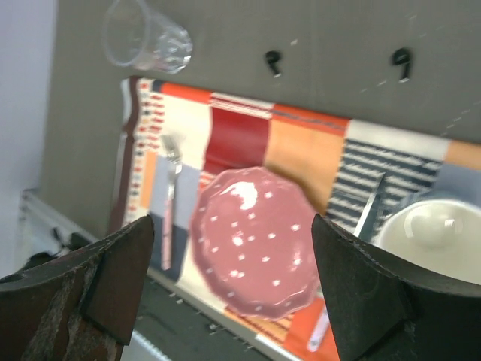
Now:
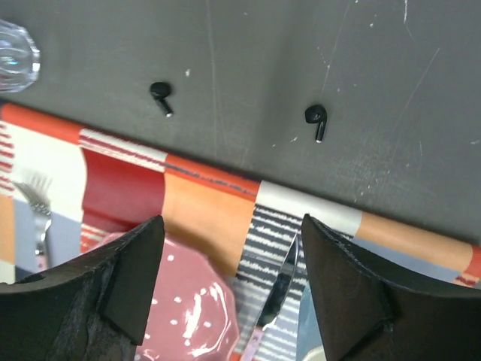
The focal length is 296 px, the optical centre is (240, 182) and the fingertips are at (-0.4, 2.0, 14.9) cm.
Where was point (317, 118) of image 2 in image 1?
[400, 58]
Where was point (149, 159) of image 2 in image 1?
[260, 108]
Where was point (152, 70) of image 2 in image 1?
[267, 43]
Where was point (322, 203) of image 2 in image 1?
[410, 134]
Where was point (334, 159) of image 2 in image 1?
[420, 95]
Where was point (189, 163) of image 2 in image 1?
[291, 109]
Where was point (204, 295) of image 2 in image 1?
[295, 232]
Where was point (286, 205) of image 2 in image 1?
[375, 138]
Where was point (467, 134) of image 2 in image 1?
out of view
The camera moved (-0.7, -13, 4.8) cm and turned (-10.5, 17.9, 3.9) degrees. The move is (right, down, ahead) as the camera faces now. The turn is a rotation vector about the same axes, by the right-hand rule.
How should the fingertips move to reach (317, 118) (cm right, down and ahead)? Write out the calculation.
In image 1: (400, 58)
Lens distortion: small
Corrected for the turn = (400, 58) rotated by (10.5, -17.9, -3.9) degrees = (294, -2)
Shift in y = -2 − 118 = -120 px
Pixels from centre = -2 − 182 = -184 px
Depth = (focal length × move down − pixels from centre × move ahead) / shift = (296 × (-13) − (-184) × 4.8) / (-120) = (-3848 − (-883.2)) / (-120) = -2964.8 / (-120) = 24.7 cm
Right of the camera = (x − centre x) × depth / focal length = (317 − 240) × 24.7 / 296 = 6.4 cm
Down from the camera = (y − centre y) × depth / focal length = (118 − 182) × 24.7 / 296 = -5.3 cm
From the fingertips = (right, down, depth) − fingertips = (6.4, -5.3, 24.7) − (-0.4, 2.0, 14.9) = (6.8, -7.3, 9.8) cm
Would closing now pinch that exact spot? no
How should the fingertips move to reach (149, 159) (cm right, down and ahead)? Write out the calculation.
In image 1: (260, 108)
Lens distortion: small
Corrected for the turn = (260, 108) rotated by (10.5, -17.9, -3.9) degrees = (156, 45)
Shift in y = 45 − 159 = -114 px
Pixels from centre = 45 − 182 = -137 px
Depth = (focal length × move down − pixels from centre × move ahead) / shift = (296 × (-13) − (-137) × 4.8) / (-114) = (-3848 − (-657.6)) / (-114) = -3190.4 / (-114) = 28.0 cm
Right of the camera = (x − centre x) × depth / focal length = (149 − 240) × 28.0 / 296 = -8.6 cm
Down from the camera = (y − centre y) × depth / focal length = (159 − 182) × 28.0 / 296 = -2.2 cm
From the fingertips = (right, down, depth) − fingertips = (-8.6, -2.2, 28.0) − (-0.4, 2.0, 14.9) = (-8.2, -4.2, 13.1) cm
Would closing now pinch that exact spot? no
